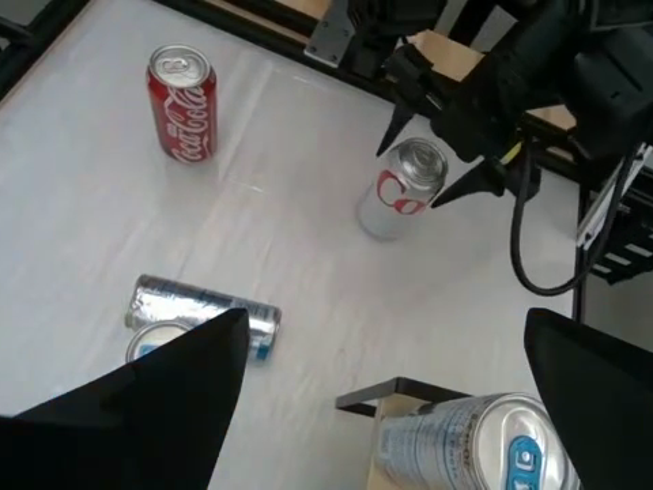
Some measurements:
Is the gripper going to be short of the silver can at x=472, y=443 even after moving 34 millimeters in the direction it points?
A: No
B: Yes
B
If the gripper were to line up with the silver can at x=472, y=443, would it shift left or right?
A: right
B: left
A
Vertical misalignment, gripper frame, to the silver can at x=472, y=443: how much and which way?
A: 84 millimeters down
B: 84 millimeters up
A
